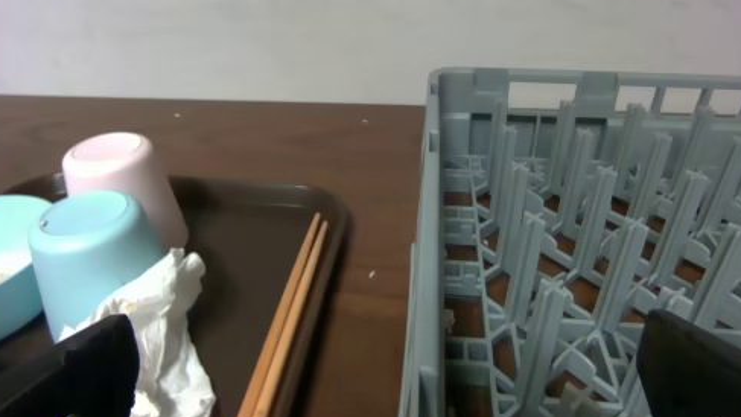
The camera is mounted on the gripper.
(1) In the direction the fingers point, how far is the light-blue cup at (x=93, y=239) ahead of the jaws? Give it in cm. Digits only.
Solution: 14.0
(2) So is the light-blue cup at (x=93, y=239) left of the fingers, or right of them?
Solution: left
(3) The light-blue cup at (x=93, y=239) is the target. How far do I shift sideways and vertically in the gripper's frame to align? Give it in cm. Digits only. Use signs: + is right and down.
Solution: [-15.0, 6.2]
